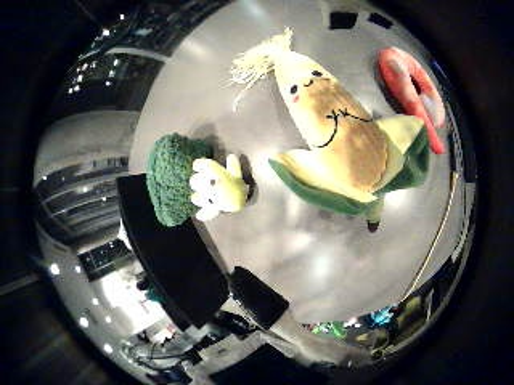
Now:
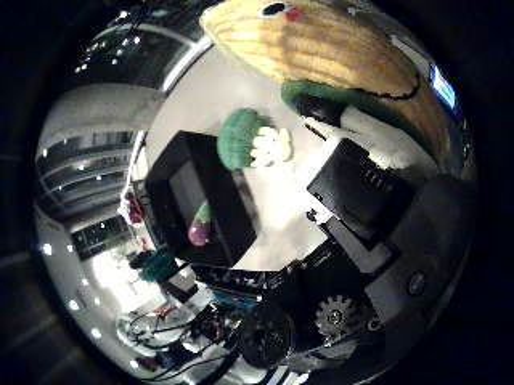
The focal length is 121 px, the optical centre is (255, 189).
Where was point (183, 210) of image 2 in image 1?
hidden
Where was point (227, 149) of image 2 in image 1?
[156, 201]
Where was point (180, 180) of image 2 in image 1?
hidden
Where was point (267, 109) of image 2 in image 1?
[215, 125]
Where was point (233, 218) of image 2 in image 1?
[191, 279]
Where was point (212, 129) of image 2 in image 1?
hidden
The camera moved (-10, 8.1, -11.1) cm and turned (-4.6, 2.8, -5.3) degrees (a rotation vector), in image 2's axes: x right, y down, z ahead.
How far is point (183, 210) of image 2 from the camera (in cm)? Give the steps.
Match in image 1: hidden, so can't triangulate
Estimated depth ≈ 54.0 cm
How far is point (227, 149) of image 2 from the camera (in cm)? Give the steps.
Match in image 1: (156, 201)
Lens distortion: too large to triangulate
Estimated depth ≈ 25.9 cm
